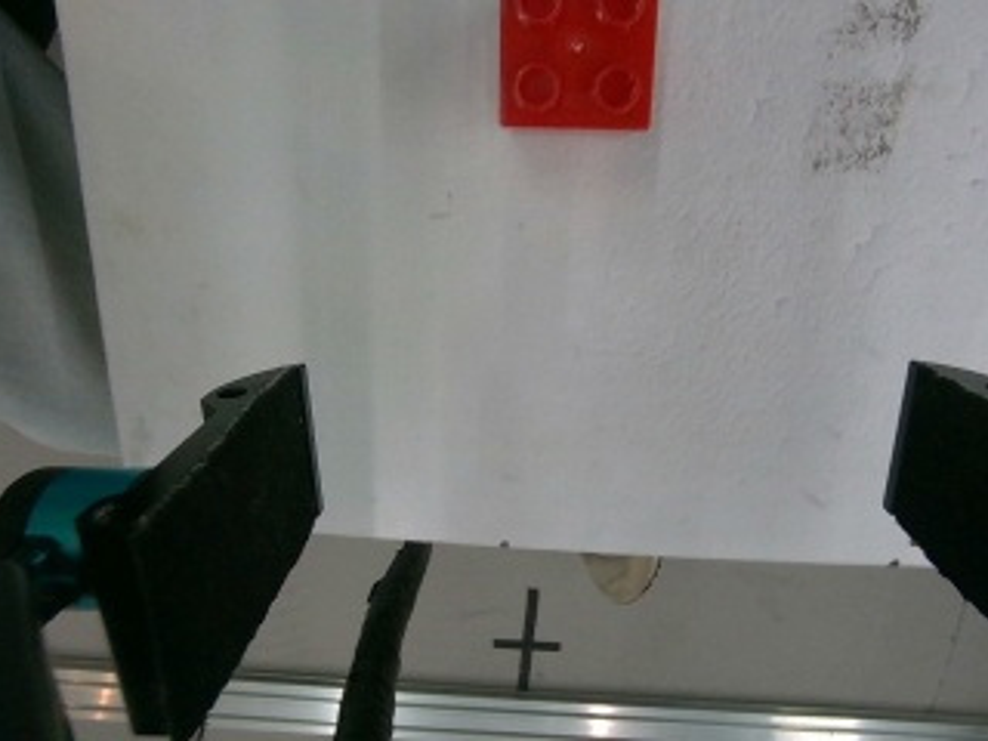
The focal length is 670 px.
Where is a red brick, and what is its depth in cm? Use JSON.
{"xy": [578, 63], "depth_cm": 13.9}
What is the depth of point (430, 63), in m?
0.176
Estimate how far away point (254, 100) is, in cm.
17.8
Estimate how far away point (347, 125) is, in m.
0.180
